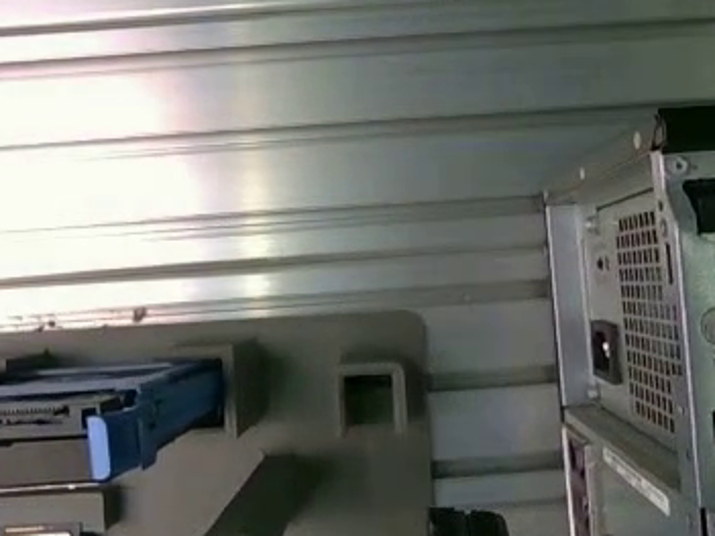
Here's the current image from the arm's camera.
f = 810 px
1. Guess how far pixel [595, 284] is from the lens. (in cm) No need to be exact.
34 centimeters, roughly.
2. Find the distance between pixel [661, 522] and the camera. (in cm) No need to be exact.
Somewhere near 23 centimeters.
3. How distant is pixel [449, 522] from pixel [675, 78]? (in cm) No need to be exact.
I get 29 centimeters.
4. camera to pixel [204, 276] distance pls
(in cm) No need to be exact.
The camera is 38 centimeters from pixel [204, 276].
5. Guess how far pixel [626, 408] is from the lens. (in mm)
Close to 311 millimeters.
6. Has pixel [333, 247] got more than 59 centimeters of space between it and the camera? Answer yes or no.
no
